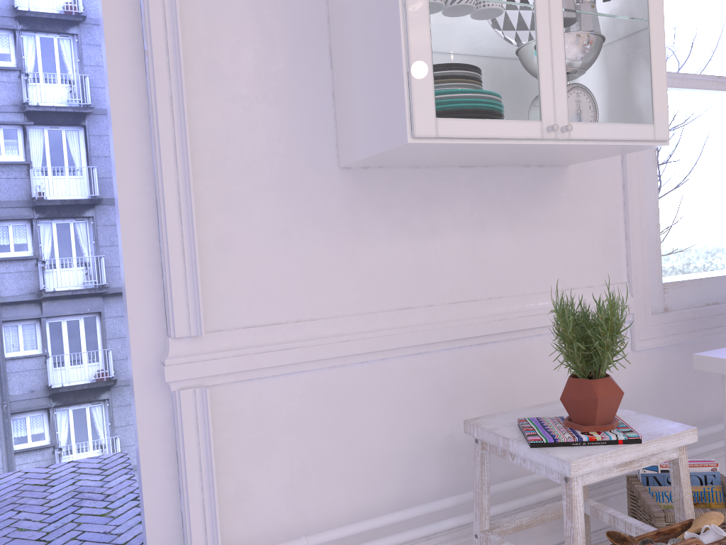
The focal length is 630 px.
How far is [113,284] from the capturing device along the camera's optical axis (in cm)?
460

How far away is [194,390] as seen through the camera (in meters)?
1.55

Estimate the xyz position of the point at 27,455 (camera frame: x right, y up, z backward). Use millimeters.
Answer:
(-2333, -1269, -4369)

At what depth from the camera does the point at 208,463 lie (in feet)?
5.07

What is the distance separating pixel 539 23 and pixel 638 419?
1010 millimetres

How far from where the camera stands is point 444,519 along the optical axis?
6.00 feet

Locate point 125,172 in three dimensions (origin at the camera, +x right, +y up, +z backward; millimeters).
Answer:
(-581, 243, -1535)

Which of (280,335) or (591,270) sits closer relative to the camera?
(280,335)

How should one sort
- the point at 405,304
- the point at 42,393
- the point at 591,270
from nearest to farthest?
the point at 405,304
the point at 591,270
the point at 42,393

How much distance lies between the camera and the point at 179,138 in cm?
152

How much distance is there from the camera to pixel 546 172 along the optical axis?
2034mm

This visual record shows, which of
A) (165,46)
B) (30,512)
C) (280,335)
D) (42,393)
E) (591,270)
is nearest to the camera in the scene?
(165,46)

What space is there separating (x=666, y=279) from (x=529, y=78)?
1.34 metres

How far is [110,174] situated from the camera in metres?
4.58

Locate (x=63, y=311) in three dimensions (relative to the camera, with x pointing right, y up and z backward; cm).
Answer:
(-212, -27, -446)

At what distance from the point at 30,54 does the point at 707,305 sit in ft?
14.5

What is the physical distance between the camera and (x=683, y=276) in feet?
8.33

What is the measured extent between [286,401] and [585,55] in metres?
1.17

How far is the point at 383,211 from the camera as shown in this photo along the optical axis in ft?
5.85

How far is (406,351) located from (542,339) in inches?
19.9

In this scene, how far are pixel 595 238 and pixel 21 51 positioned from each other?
408 centimetres

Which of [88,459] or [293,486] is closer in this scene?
[293,486]

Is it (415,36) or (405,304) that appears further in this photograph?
(405,304)
